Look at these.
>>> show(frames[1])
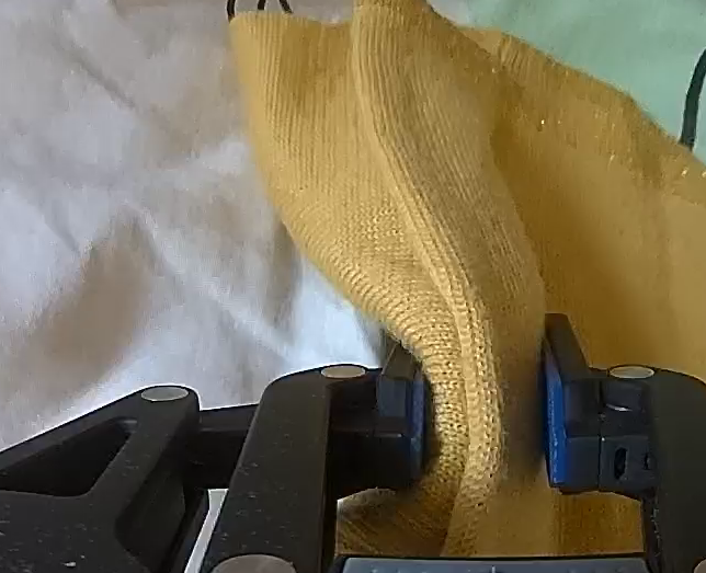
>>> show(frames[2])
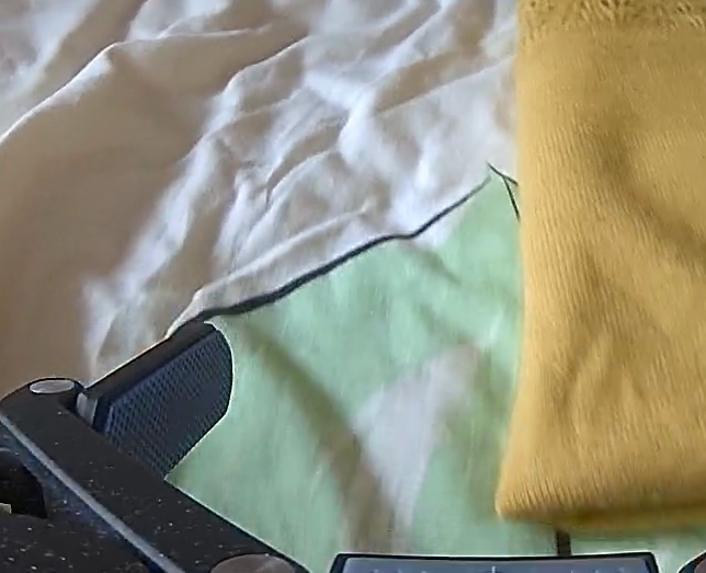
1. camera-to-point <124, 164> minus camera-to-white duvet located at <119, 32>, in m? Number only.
-0.049
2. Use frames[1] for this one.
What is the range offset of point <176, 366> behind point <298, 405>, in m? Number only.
0.046
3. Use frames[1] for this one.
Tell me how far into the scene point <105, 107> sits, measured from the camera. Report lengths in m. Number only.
0.158
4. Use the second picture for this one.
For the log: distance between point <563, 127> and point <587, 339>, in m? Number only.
0.073
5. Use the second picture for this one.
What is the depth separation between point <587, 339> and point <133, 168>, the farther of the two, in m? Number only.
0.069
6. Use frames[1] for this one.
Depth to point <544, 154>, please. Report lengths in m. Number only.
0.192
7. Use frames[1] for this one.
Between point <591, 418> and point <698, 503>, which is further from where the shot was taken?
point <591, 418>
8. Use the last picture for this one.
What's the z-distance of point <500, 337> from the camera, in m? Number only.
0.226
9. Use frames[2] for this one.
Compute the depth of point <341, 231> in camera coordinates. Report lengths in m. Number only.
0.255
